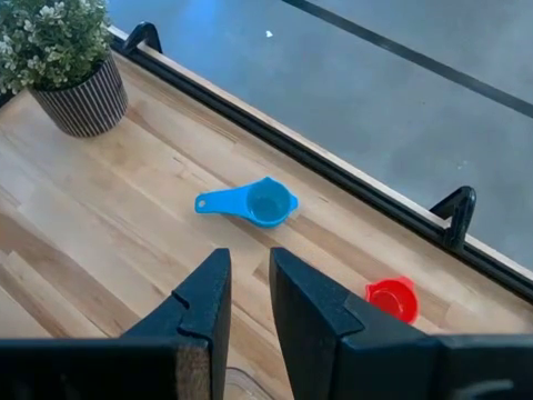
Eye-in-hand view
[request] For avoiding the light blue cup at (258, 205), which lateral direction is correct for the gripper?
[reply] Left
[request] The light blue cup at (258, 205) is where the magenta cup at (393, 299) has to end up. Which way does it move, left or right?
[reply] Left
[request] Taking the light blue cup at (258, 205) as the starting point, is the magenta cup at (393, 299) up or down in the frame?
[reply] Down
